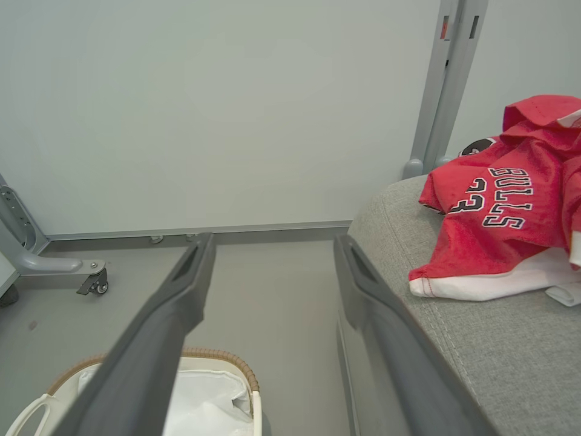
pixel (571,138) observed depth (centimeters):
22.8
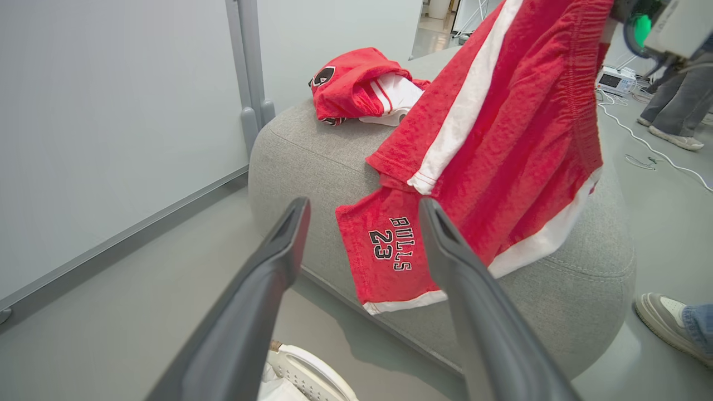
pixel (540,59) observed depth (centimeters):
19.8
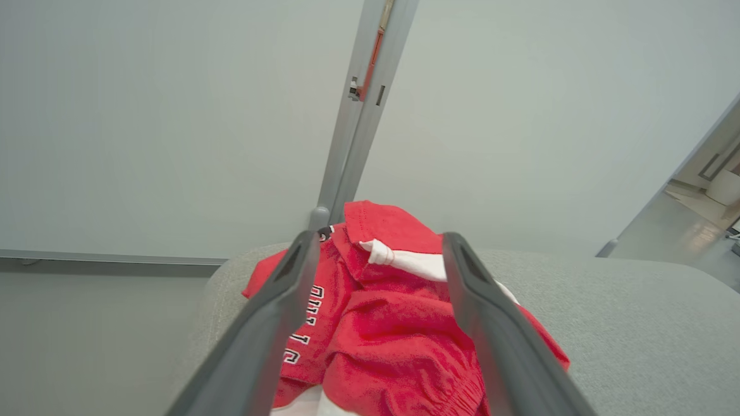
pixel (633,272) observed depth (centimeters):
53.1
